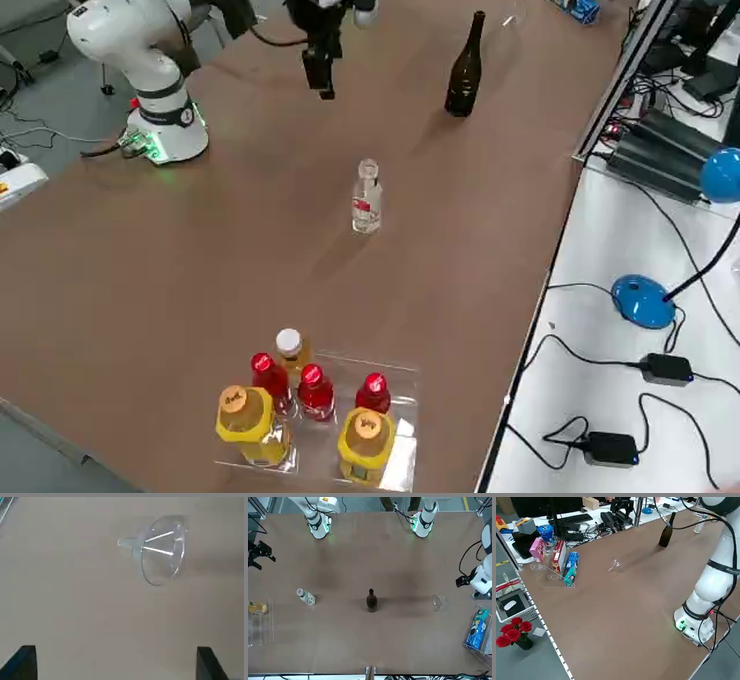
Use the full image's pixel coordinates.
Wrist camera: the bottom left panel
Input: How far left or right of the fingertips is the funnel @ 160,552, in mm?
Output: Should be 52 mm to the right.
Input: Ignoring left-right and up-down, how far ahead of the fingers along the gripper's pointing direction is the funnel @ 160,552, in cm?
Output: Still 34.6 cm.
